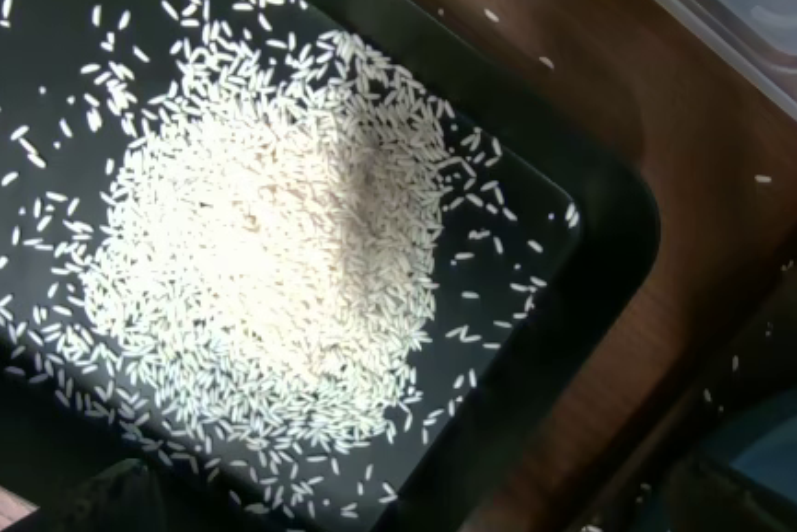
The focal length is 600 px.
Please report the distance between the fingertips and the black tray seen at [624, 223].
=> 0.138 m.
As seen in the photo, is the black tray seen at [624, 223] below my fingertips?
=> No.
